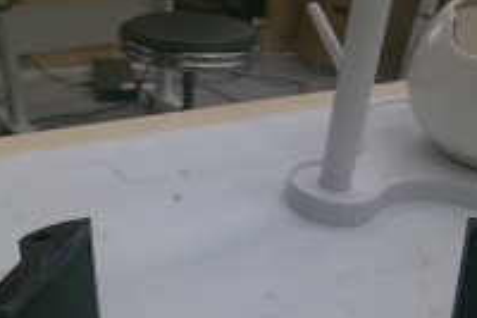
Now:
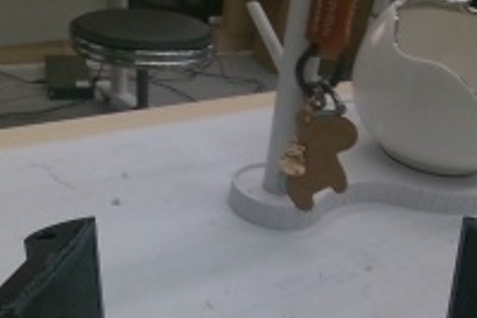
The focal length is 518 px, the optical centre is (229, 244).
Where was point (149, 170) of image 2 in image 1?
[206, 167]
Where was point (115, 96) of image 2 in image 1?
[160, 98]
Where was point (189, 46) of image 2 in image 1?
[235, 48]
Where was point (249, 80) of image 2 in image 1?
[291, 81]
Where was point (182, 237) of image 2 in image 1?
[241, 231]
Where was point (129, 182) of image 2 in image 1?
[188, 179]
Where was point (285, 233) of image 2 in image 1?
[340, 228]
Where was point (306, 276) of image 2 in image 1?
[363, 270]
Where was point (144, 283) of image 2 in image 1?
[207, 273]
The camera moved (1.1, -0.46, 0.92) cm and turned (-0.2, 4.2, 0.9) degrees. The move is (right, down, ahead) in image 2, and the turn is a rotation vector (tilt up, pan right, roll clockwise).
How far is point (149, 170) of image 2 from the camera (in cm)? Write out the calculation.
Match in image 1: (206, 167)
Lens distortion: small
Corrected for the turn = (206, 167) rotated by (0.2, -4.2, -0.9) degrees = (167, 165)
Shift in x = 167 - 149 = 18 px
Pixels from centre = 167 - 229 = -62 px
Depth = (focal length · move right - pixels from centre · move ahead) / shift = (518 · 1.1 - (-62) · 0.92) / 18 = (569.8 - (-57.04)) / 18 = 626.84 / 18 = 34.8 cm
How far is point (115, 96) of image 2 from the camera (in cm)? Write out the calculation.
Match in image 1: (160, 98)
Lens distortion: small
Corrected for the turn = (160, 98) rotated by (0.2, -4.2, -0.9) degrees = (118, 96)
Shift in x = 118 - 115 = 3 px, too small to triangulate
Estimated depth ≈ 192.4 cm
